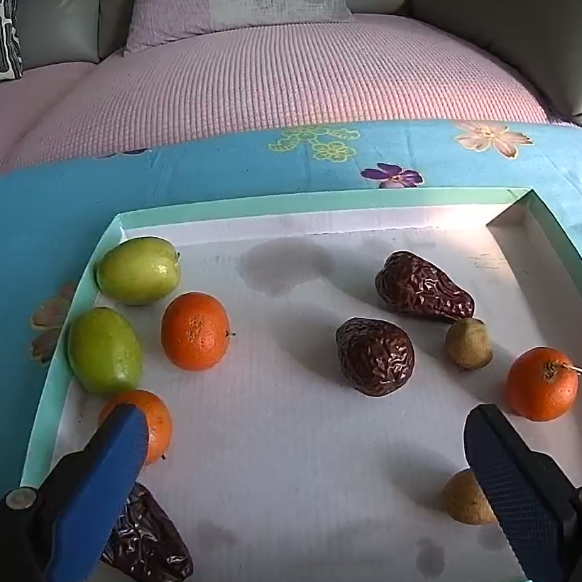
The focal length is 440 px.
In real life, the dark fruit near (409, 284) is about 2 inches long.
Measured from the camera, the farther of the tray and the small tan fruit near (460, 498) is the tray.
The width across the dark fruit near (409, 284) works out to 1 inch.
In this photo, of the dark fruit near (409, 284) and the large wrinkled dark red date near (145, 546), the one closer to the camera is the large wrinkled dark red date.
